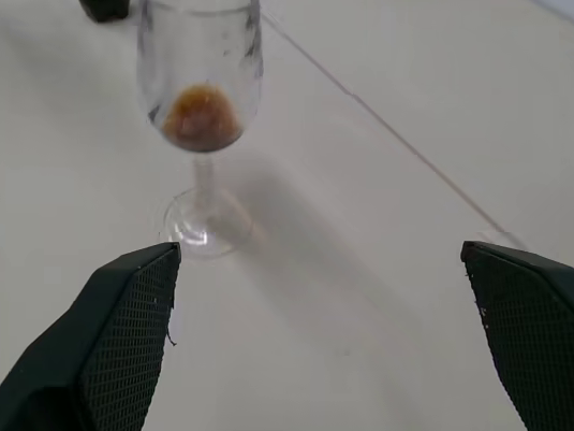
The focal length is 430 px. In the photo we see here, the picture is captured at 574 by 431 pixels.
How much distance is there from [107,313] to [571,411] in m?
0.074

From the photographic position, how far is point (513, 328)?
0.082 meters

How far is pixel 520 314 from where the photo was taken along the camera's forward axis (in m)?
0.080

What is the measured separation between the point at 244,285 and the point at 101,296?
0.765 feet

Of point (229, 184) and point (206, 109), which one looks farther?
point (229, 184)

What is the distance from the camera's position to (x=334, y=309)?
0.959ft

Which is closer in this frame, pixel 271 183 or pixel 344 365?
pixel 344 365

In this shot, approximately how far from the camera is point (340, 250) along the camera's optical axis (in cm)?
32.4

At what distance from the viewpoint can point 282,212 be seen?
34.1cm

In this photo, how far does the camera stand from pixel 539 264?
7.8 cm

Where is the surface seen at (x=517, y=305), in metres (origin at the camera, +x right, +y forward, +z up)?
(0.044, 0.081, -0.017)

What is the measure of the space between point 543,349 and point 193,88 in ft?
0.631

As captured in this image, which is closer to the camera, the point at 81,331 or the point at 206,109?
the point at 81,331

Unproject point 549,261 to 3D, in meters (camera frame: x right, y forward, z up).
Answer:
(0.050, 0.081, -0.009)

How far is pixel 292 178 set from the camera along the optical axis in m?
0.364

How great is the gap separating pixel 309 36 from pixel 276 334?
1.229 feet

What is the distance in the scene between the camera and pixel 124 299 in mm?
69

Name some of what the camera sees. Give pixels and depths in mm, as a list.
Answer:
- little amber-brown drink (199, 120): 227 mm
